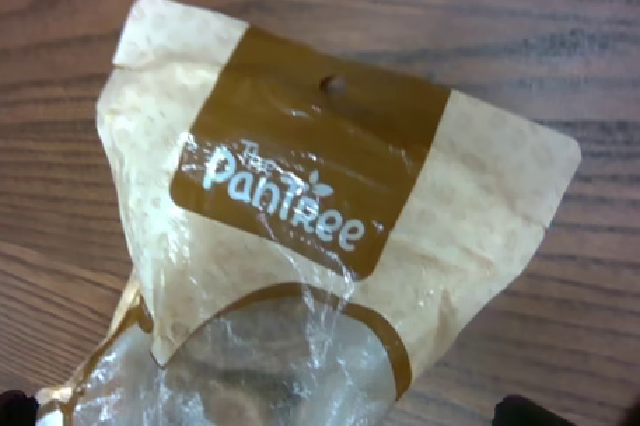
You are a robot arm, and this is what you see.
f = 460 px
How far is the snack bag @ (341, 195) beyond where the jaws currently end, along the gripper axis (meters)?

about 0.060 meters

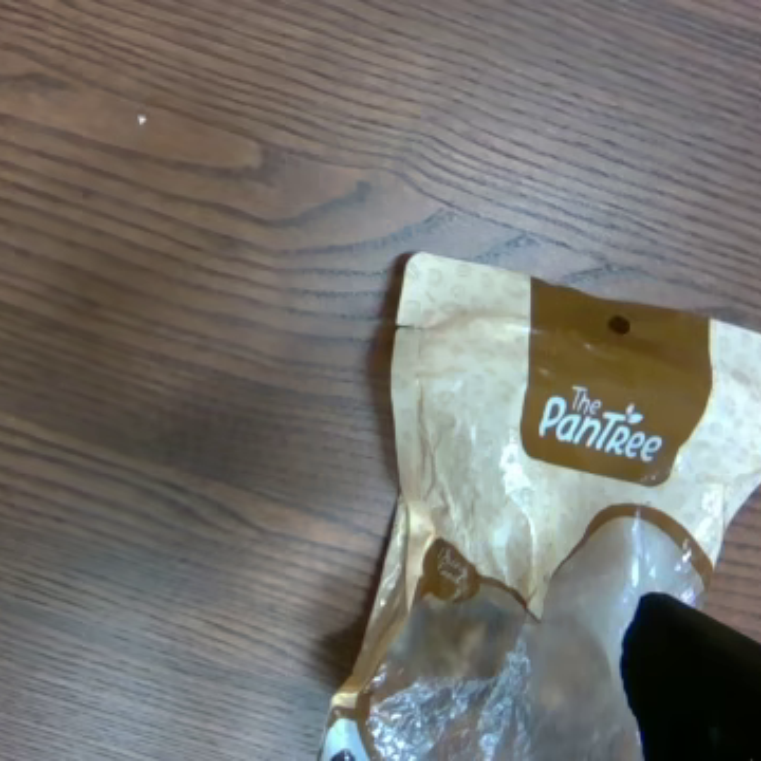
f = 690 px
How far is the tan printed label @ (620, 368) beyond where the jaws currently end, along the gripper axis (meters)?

about 0.137 meters

